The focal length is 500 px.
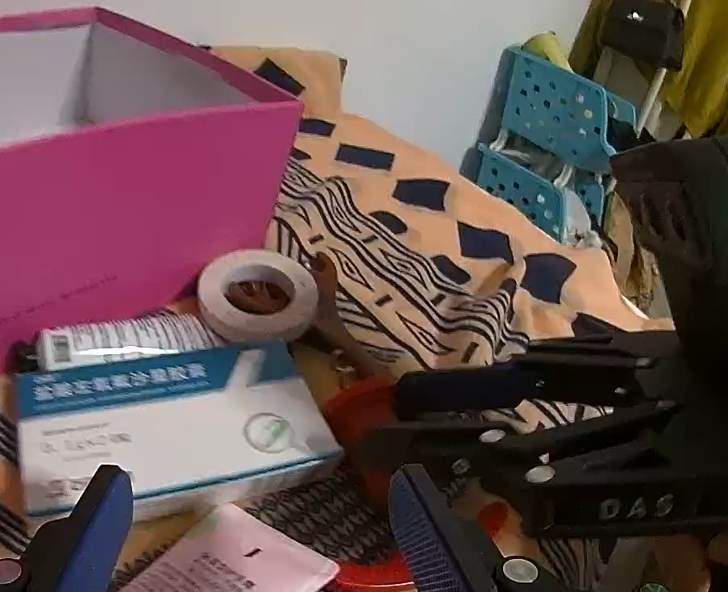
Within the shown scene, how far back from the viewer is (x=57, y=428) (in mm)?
147

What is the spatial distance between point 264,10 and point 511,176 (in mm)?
615

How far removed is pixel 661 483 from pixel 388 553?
11.1 centimetres

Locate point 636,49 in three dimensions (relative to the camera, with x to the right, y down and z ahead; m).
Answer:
(0.673, -0.583, 0.946)

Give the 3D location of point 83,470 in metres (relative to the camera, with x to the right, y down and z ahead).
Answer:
(-0.092, 0.058, 0.139)

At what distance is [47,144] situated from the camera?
0.134 meters

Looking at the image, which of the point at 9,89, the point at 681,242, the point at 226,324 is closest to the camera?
the point at 681,242

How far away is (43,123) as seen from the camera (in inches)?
13.09

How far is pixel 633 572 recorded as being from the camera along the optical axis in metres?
0.199

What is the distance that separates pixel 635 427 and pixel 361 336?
0.535ft

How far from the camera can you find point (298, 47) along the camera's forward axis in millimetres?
550

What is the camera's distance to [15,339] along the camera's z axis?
0.170 meters

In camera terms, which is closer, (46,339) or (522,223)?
(46,339)

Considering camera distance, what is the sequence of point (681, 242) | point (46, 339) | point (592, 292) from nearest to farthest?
1. point (681, 242)
2. point (46, 339)
3. point (592, 292)

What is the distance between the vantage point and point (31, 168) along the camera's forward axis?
0.135 m

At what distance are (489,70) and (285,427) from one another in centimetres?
88.5

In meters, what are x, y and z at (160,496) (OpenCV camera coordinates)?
(-0.065, 0.066, 0.143)

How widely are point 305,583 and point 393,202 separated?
33.1cm

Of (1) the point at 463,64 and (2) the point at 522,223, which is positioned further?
(1) the point at 463,64

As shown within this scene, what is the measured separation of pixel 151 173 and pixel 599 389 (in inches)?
7.86

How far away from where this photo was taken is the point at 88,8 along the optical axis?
29.8cm

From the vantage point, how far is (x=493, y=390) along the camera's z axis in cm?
20.0

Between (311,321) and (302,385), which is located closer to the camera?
(302,385)
